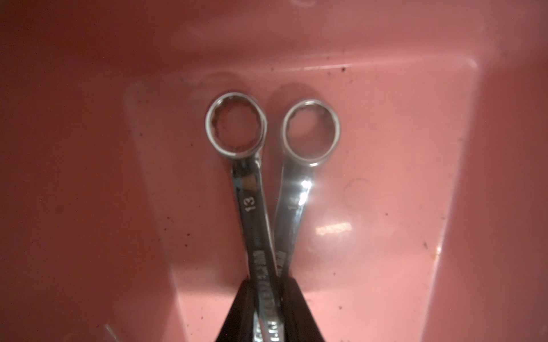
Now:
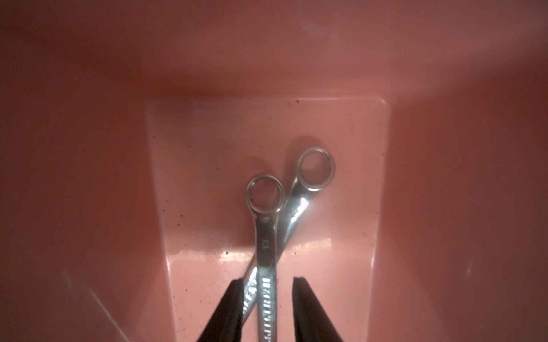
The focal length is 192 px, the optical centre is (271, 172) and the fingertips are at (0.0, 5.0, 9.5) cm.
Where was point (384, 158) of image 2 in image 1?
[462, 145]
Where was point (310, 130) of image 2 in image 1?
[358, 110]
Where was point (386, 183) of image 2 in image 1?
[460, 181]
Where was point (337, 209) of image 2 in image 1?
[388, 216]
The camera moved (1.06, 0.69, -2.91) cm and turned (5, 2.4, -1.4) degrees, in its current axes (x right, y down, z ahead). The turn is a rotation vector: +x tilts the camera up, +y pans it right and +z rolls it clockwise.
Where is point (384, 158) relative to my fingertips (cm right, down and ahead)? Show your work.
In image 1: (462, 145)
Lens distortion: small
With the camera's turn undone = (462, 145) rotated by (-5, -2.4, 1.4) degrees = (446, 167)
Shift in x = 446 - 384 = 62 px
Pixels from centre = 446 - 271 = 175 px
Depth = (focal length * move right - pixels from centre * move ahead) / shift = (192 * 1.06 - 175 * (-2.91)) / 62 = (203.52 - (-509.25)) / 62 = 712.77 / 62 = 11.5 cm
Right of the camera = (x - centre x) * depth / focal length = (384 - 271) * 11.5 / 192 = 6.8 cm
Down from the camera = (y - centre y) * depth / focal length = (158 - 172) * 11.5 / 192 = -0.8 cm
From the fingertips = (right, down, depth) - fingertips = (6.8, -0.8, 11.5) - (0.0, 5.0, 9.5) = (6.8, -5.8, 2.0) cm
If I closed now, would that point be between the fingertips? no
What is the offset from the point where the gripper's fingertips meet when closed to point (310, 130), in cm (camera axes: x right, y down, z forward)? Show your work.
In image 1: (358, 110)
Lens distortion: small
With the camera's turn undone = (358, 110) rotated by (-5, -2.4, 1.4) degrees = (348, 131)
Shift in x = 348 - 310 = 38 px
Pixels from centre = 348 - 271 = 77 px
Depth = (focal length * move right - pixels from centre * move ahead) / shift = (192 * 1.06 - 77 * (-2.91)) / 38 = (203.52 - (-224.07)) / 38 = 427.59 / 38 = 11.3 cm
Right of the camera = (x - centre x) * depth / focal length = (310 - 271) * 11.3 / 192 = 2.3 cm
Down from the camera = (y - centre y) * depth / focal length = (130 - 172) * 11.3 / 192 = -2.5 cm
From the fingertips = (right, down, depth) - fingertips = (2.3, -2.5, 11.3) - (0.0, 5.0, 9.5) = (2.3, -7.5, 1.8) cm
If I closed now, would that point be between the fingertips? no
